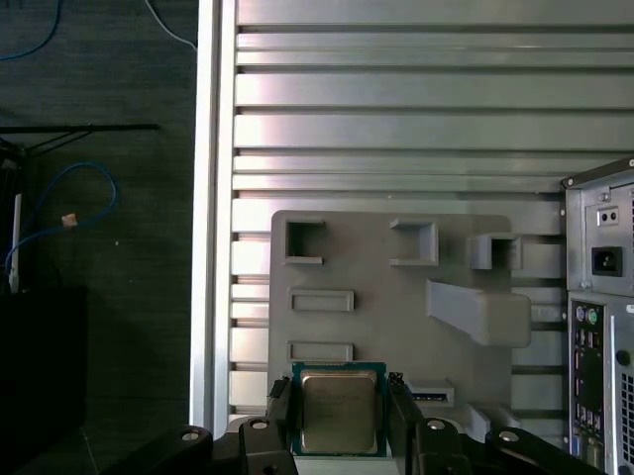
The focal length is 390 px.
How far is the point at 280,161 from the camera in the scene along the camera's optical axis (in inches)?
14.49

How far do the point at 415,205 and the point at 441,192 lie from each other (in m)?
0.03

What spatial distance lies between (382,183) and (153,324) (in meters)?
1.08

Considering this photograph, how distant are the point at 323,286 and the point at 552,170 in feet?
0.78

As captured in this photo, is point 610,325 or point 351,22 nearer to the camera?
point 610,325

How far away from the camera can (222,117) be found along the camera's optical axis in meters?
0.37

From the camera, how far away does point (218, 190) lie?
1.213ft

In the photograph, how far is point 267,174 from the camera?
1.208 ft

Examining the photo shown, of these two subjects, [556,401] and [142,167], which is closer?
[556,401]

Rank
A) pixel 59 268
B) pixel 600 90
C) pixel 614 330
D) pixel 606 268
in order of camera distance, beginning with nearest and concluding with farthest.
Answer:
pixel 614 330, pixel 606 268, pixel 600 90, pixel 59 268

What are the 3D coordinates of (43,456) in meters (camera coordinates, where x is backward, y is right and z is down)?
(-1.201, -0.850, 0.665)

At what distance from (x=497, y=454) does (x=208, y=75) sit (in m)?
0.38

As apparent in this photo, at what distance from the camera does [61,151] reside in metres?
1.26

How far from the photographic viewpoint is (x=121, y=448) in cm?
120.1

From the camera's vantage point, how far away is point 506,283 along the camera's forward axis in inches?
13.84

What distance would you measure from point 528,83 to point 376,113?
14.6 centimetres

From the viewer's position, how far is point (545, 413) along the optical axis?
0.35m

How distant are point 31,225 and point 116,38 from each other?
2.199 ft

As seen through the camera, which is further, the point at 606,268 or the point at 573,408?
the point at 573,408

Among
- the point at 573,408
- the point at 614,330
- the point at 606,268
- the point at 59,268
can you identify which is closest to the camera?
the point at 614,330

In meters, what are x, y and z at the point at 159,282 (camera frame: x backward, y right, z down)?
(-1.229, -0.495, 0.126)

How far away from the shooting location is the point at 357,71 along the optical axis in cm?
37.0

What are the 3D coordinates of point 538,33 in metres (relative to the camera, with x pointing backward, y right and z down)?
(-0.367, 0.210, -0.199)
